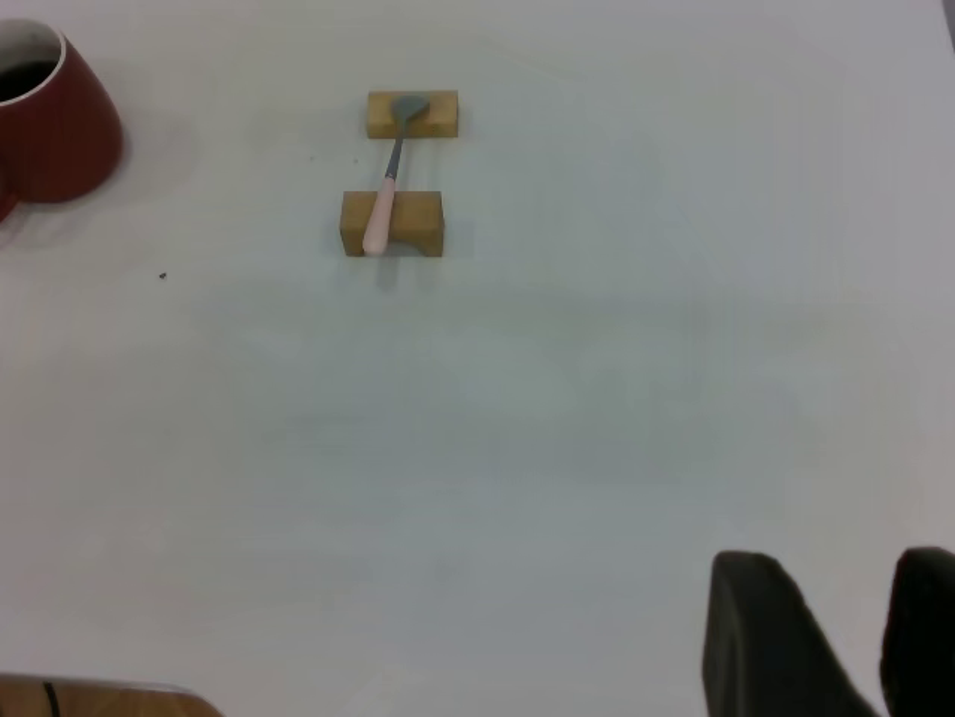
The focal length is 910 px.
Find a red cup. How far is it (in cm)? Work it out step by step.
Position in the image: (51, 112)
Edge pixels: (61, 33), (61, 202)
Size in pixels = 202 − 33 = 169 px
Actual size ≈ 10.7 cm
Depth = focal length × actual size ÷ size in pixels = 910 × 10.7 ÷ 169 = 57.6 cm
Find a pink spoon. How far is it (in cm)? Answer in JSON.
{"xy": [382, 209], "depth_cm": 53.9}
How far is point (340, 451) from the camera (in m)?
0.505
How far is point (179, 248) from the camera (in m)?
0.575
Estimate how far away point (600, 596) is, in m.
0.462
